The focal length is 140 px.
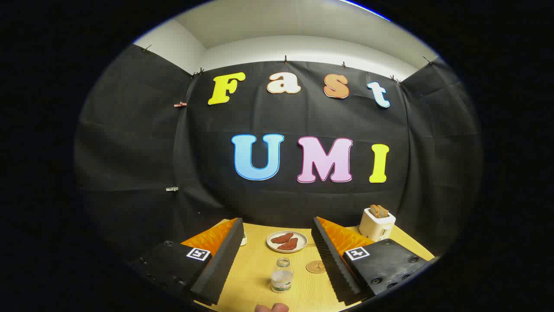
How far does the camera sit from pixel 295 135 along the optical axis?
82.2cm

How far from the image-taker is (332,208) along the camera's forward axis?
803 mm

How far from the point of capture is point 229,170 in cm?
83.5

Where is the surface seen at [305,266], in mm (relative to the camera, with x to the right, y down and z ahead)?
(89, 461, 393)

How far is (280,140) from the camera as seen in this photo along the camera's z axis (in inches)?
32.32

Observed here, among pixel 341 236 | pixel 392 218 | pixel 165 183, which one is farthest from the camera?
pixel 165 183

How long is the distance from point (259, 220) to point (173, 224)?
70.9 centimetres

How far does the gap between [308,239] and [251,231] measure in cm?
32.4

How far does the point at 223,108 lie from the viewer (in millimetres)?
849

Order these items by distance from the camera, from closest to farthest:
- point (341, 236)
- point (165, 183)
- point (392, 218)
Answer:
point (341, 236) → point (392, 218) → point (165, 183)

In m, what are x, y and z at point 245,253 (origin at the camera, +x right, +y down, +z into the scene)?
(-0.164, 0.470, 0.495)

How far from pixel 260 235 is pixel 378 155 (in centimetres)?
93.9

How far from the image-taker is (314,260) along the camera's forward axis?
0.433 m

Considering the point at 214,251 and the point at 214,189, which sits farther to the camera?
the point at 214,189

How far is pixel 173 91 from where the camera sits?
0.727 metres

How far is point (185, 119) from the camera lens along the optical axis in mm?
865

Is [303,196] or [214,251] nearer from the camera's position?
[214,251]

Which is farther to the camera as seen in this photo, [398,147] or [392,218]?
[398,147]

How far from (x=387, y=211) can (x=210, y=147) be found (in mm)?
1120

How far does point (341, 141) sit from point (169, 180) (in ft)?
4.045

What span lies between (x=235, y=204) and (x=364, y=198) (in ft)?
2.775

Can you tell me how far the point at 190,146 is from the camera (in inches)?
33.75

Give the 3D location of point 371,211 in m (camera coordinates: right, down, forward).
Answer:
(0.462, 0.297, 0.589)
